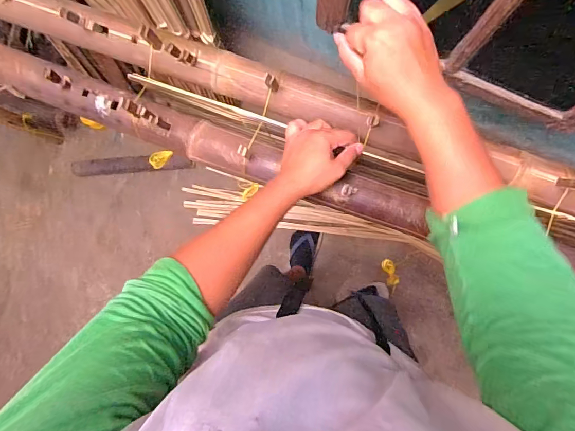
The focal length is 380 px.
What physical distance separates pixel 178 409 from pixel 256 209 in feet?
0.862

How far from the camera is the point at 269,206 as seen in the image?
49.3 centimetres

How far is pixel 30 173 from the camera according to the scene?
157.7 centimetres

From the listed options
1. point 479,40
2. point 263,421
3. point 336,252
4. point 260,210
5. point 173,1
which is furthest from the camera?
point 336,252

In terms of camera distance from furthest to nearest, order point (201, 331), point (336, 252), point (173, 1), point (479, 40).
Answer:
point (336, 252) > point (173, 1) > point (479, 40) > point (201, 331)

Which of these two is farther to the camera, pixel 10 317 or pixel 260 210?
pixel 10 317

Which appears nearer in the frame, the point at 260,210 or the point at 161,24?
the point at 260,210

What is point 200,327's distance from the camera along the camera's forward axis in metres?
0.416

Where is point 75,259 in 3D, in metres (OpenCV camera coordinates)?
(-0.906, 0.188, 1.619)

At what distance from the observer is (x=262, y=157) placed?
60.8 cm

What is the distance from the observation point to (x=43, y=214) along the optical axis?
5.280ft

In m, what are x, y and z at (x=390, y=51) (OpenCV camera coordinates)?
(0.104, -0.166, 0.383)

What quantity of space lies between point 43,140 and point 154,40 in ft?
4.015

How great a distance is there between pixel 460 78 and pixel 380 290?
35.44 inches

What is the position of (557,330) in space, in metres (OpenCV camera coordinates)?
(0.221, 0.094, 0.309)

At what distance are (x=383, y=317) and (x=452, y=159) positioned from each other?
3.789 ft

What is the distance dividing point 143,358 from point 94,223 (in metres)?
1.455

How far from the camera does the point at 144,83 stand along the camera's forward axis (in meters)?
0.608

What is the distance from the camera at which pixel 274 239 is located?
1462mm

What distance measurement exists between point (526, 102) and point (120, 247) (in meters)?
1.490

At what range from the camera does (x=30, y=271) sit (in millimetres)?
1595

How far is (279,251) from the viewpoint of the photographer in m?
1.474

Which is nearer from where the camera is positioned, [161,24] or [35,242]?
[161,24]
